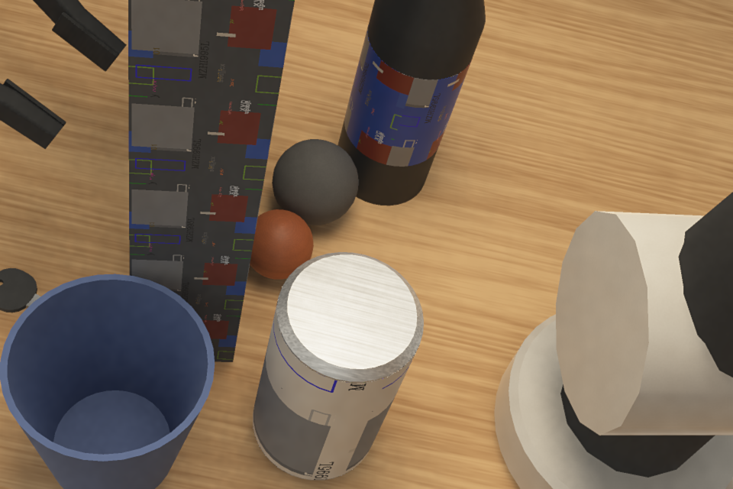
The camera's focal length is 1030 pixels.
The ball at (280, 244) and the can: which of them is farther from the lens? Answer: The ball.
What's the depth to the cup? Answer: 53.2 cm.
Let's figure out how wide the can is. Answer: 6.4 cm.
